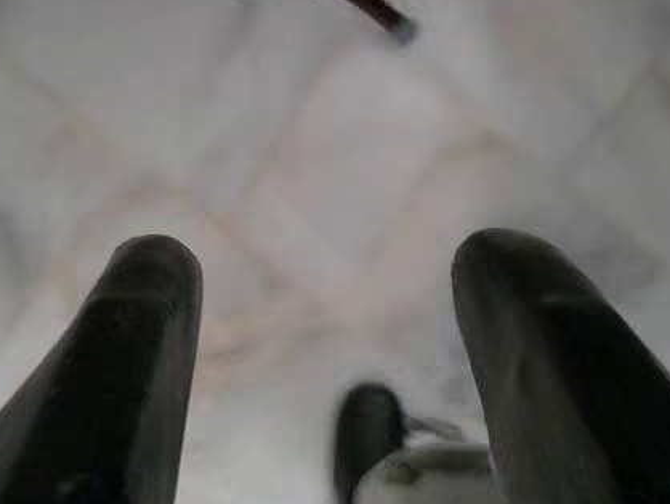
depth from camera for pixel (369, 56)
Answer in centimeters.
It's 68.0 centimeters away.
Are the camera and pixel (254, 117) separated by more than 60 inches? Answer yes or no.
no
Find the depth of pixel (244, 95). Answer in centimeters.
I'd say 66.8 centimeters.
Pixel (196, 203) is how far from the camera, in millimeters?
Roughly 650 millimeters.
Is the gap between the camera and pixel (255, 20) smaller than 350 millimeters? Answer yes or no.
no
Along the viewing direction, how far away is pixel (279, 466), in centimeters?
62.5 centimeters, roughly.
